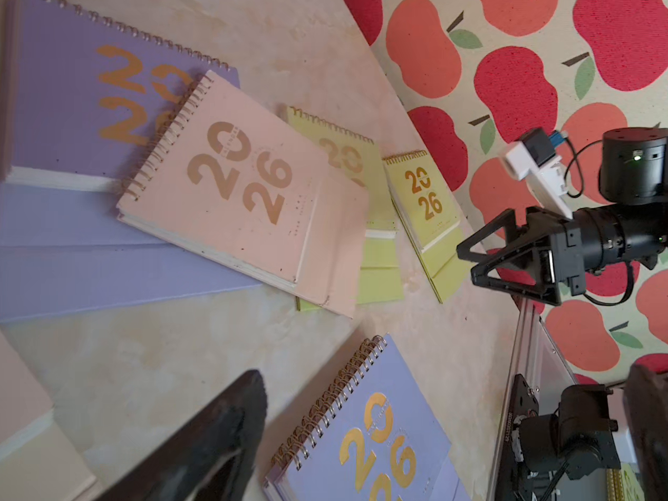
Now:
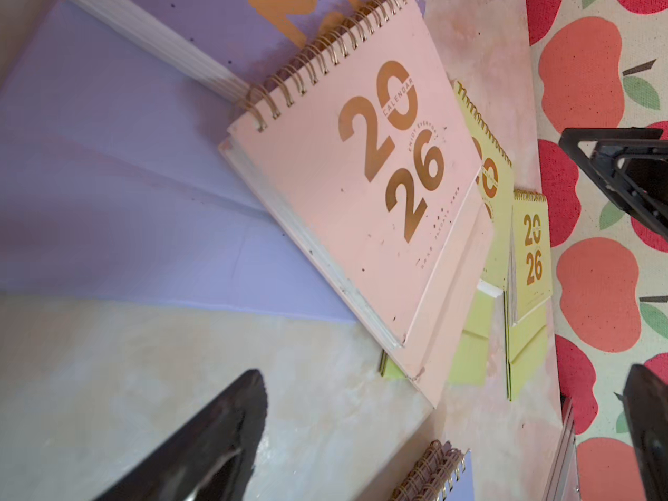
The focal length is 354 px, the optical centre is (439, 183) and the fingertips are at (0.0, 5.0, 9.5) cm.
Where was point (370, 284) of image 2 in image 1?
[252, 255]
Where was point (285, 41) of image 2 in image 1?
[134, 146]
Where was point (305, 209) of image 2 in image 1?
[186, 230]
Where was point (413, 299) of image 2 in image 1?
[295, 255]
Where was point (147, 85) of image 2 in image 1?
[64, 205]
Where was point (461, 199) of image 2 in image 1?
[316, 183]
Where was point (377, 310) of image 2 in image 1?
[265, 268]
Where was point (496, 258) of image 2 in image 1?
[380, 211]
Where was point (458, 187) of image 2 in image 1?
[311, 177]
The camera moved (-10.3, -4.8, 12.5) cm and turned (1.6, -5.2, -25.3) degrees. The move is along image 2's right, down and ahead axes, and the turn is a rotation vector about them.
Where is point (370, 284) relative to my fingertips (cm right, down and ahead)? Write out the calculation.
Match in image 1: (252, 255)
Lens distortion: small
With the camera's turn undone = (252, 255) rotated by (-1.6, 5.2, 25.3) degrees = (276, 185)
Shift in y = 185 - 284 = -99 px
Pixels from centre = 185 - 183 = 2 px
Depth = (focal length * move down - pixels from centre * move ahead) / shift = (354 * (-4.8) - 2 * 12.5) / (-99) = (-1699.2 - 25) / (-99) = -1724.2 / (-99) = 17.4 cm
Right of the camera ~ -3.4 cm
Down from the camera ~ 4.7 cm
Offset = (right, down, depth) - fingertips = (-3.4, 4.7, 17.4) - (0.0, 5.0, 9.5) = (-3.4, -0.3, 7.9) cm
If I closed now, would that point be between the fingertips? no
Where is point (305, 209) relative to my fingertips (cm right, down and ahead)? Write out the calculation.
Match in image 1: (186, 230)
Lens distortion: small
With the camera's turn undone = (186, 230) rotated by (-1.6, 5.2, 25.3) degrees = (233, 137)
Shift in x = 233 - 305 = -72 px
Pixels from centre = 233 - 439 = -206 px
Depth = (focal length * move right - pixels from centre * move ahead) / shift = (354 * (-10.3) - (-206) * 12.5) / (-72) = (-3646.2 - (-2575)) / (-72) = -1071.2 / (-72) = 14.9 cm
Right of the camera = (x - centre x) * depth / focal length = (305 - 439) * 14.9 / 354 = -5.6 cm
Down from the camera = (y - centre y) * depth / focal length = (209 - 183) * 14.9 / 354 = 1.1 cm
Offset = (right, down, depth) - fingertips = (-5.6, 1.1, 14.9) - (0.0, 5.0, 9.5) = (-5.6, -3.9, 5.4) cm
If I closed now, would that point be between the fingertips? no
